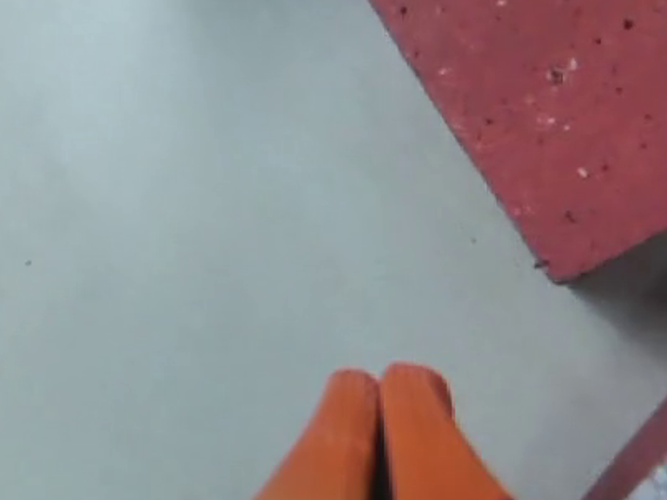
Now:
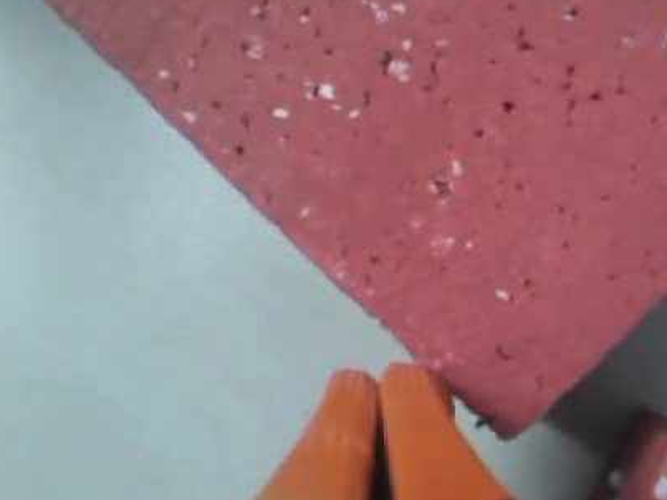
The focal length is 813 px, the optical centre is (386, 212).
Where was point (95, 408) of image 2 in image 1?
[295, 212]
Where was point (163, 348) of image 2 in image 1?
[359, 170]
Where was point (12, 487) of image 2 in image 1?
[219, 267]
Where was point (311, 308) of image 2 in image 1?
hidden
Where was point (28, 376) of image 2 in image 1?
[242, 179]
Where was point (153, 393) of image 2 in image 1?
[346, 206]
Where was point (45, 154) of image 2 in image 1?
out of view
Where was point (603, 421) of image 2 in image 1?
out of view
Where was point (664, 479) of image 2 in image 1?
out of view
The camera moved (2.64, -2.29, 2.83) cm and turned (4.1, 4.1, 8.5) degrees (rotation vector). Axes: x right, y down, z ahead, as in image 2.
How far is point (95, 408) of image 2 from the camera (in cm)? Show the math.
Match in image 1: (295, 212)
Lens distortion: small
Without the rotation = (295, 212) rotated by (-4.1, -4.1, -8.5) degrees = (241, 288)
Shift in x = 241 - 95 = 146 px
Pixels from centre = 241 - 386 = -145 px
Depth = (focal length * move right - pixels from centre * move ahead) / shift = (813 * 2.64 - (-145) * 2.83) / 146 = (2146.32 - (-410.35)) / 146 = 2556.67 / 146 = 17.5 cm
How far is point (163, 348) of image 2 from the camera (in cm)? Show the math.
Match in image 1: (359, 170)
Lens distortion: small
Without the rotation = (359, 170) rotated by (-4.1, -4.1, -8.5) degrees = (299, 237)
Shift in x = 299 - 163 = 136 px
Pixels from centre = 299 - 386 = -87 px
Depth = (focal length * move right - pixels from centre * move ahead) / shift = (813 * 2.64 - (-87) * 2.83) / 136 = (2146.32 - (-246.21)) / 136 = 2392.53 / 136 = 17.6 cm
